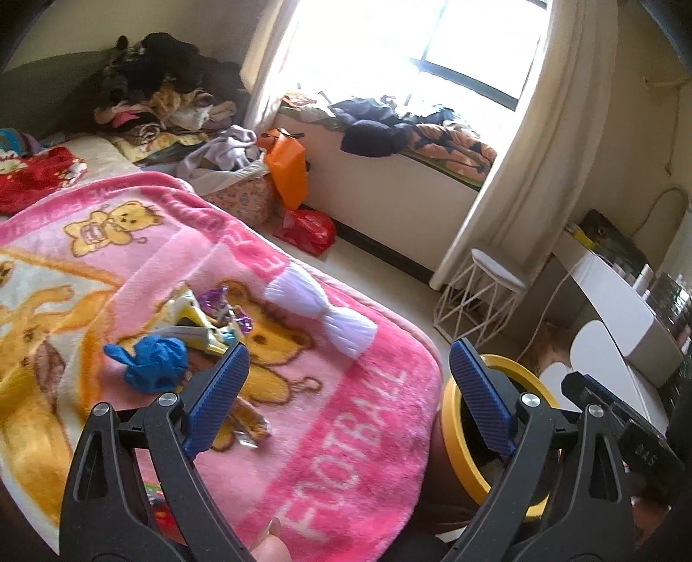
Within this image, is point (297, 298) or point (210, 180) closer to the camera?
point (297, 298)

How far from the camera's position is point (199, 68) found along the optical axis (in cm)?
102.6

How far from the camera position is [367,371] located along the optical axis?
0.32 m

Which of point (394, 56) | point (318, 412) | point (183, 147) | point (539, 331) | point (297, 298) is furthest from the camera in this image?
point (394, 56)

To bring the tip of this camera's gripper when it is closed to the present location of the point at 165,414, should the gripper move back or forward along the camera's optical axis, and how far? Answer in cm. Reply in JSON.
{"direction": "back", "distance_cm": 7.1}

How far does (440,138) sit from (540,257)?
844 mm

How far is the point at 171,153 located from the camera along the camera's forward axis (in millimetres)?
1197

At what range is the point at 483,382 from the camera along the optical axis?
0.08 metres

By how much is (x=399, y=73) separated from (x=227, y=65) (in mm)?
1363

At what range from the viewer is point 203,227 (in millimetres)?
440

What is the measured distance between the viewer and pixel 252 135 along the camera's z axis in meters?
1.32

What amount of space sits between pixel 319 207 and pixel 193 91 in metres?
1.14

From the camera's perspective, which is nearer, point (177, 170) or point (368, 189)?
point (177, 170)

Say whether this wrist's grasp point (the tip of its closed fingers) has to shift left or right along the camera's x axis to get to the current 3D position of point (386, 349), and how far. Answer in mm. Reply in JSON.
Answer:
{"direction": "right", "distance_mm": 55}

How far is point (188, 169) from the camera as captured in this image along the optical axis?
3.747 feet

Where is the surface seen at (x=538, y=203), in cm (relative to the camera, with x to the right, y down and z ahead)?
(97.1, -36.5, 105.5)

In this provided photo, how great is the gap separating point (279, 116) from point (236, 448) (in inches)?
75.39

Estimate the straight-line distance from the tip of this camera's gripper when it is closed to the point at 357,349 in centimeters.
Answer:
18.9

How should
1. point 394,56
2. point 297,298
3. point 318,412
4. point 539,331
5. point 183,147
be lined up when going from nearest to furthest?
point 318,412
point 297,298
point 539,331
point 183,147
point 394,56

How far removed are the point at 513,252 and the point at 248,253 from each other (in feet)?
4.36

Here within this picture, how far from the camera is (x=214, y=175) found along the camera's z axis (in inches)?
46.39

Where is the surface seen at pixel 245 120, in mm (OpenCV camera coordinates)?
(-671, -1035, 1470)

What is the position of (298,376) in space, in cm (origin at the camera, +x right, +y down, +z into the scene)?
(-5.3, 11.1, 27.6)

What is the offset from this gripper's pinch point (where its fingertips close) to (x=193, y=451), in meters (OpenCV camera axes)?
(-0.045, 0.017, -0.074)

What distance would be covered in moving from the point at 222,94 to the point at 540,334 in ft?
7.64

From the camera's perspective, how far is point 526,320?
1.29 metres

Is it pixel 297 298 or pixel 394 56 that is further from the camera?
pixel 394 56
